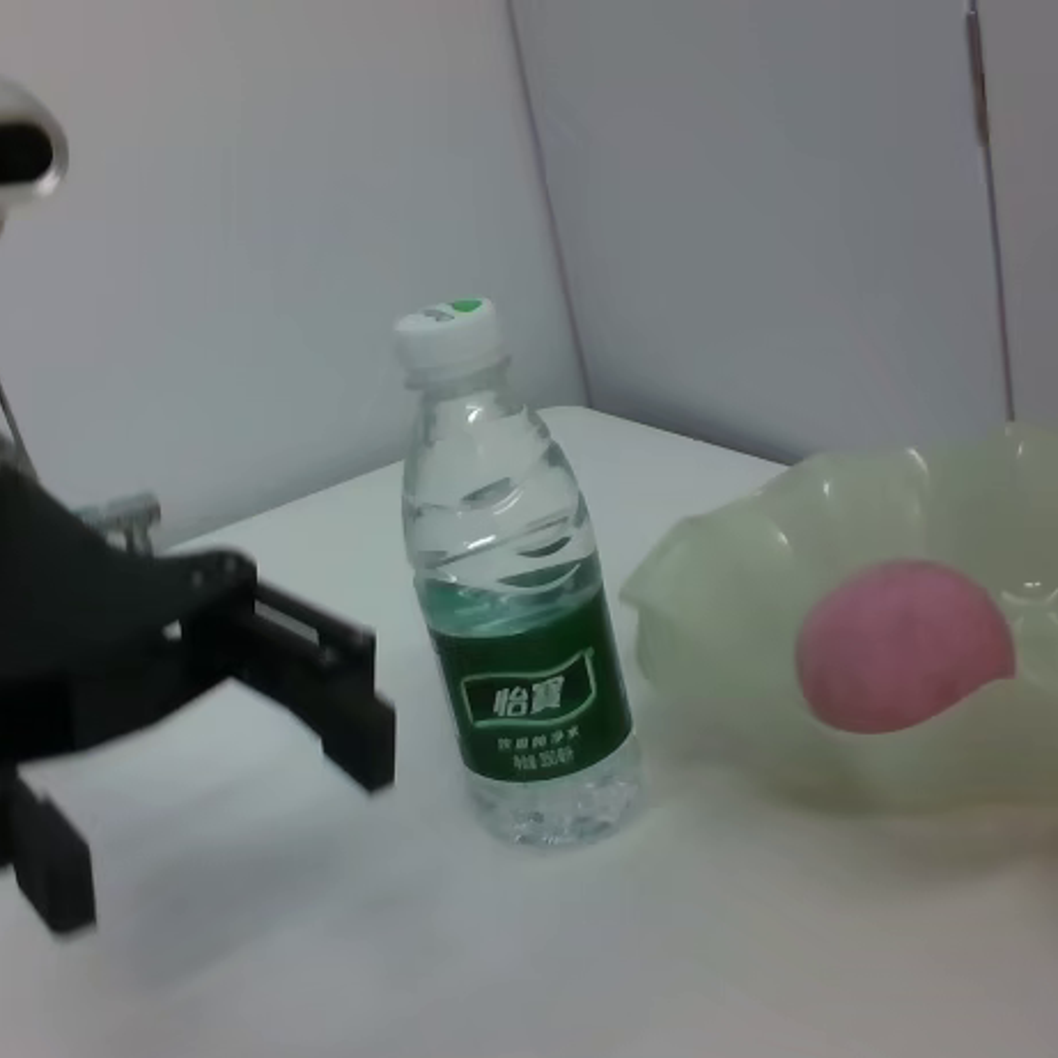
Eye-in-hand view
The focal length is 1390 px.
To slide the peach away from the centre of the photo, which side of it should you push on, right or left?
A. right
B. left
B
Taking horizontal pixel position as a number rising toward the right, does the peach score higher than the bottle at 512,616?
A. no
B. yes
B
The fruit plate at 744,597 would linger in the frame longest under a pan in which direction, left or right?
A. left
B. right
B
